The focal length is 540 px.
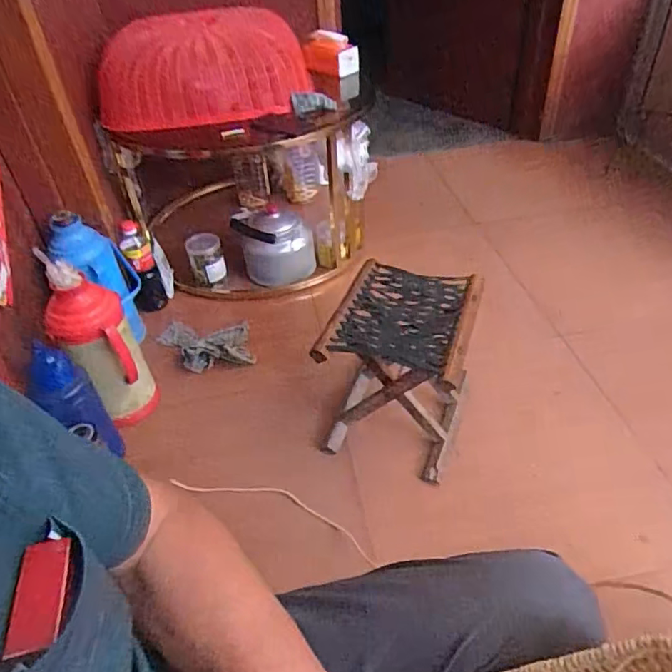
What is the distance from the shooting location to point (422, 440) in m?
1.12

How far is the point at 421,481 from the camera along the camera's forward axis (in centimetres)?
109.2

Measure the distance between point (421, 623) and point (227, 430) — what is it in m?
0.82

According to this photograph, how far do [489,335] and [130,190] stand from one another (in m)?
1.05

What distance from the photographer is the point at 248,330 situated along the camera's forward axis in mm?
1436

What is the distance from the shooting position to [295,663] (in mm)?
351

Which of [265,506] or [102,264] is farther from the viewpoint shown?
[102,264]

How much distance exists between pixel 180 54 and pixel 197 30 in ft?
0.23

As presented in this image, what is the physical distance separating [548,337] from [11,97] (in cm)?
134.1

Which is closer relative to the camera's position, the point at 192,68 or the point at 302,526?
the point at 302,526

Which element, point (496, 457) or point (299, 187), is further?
point (299, 187)

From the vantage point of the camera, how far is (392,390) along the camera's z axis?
3.496ft

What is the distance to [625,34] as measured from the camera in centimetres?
204.2

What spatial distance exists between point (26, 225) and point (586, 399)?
1274 mm

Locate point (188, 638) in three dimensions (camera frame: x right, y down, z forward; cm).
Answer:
(-9.6, 19.7, 35.4)

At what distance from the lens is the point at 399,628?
45.5 cm

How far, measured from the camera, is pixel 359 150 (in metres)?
1.41

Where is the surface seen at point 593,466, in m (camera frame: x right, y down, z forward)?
(0.497, 0.251, 1.047)

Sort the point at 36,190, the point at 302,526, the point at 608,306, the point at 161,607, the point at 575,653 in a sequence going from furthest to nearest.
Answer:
the point at 608,306, the point at 36,190, the point at 302,526, the point at 575,653, the point at 161,607

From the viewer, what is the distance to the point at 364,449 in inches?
44.92

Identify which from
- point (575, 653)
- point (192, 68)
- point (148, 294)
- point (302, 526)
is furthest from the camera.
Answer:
point (148, 294)

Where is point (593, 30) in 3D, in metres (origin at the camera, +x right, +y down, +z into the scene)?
(0.989, -1.172, 2.082)

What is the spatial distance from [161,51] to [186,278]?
581 millimetres
